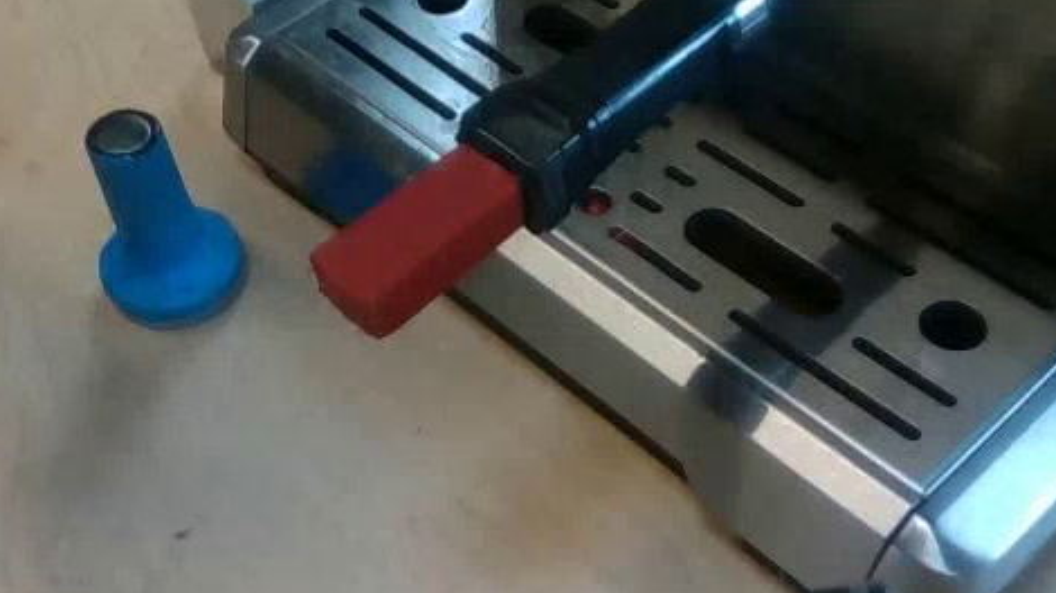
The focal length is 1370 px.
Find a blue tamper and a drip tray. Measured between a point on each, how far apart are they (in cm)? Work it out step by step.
Blue tamper: pixel (171, 257), depth ≈ 47.5 cm
Drip tray: pixel (783, 286), depth ≈ 41.6 cm
Difference across the image ≈ 20.0 cm
Depth difference = 47.5 − 41.6 = 5.9 cm
Total distance = √(difference across the image² + depth difference²) = √(20.0² + 5.9²) = 20.9 cm
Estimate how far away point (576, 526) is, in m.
0.430
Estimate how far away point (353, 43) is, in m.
0.486
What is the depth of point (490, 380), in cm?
46.6
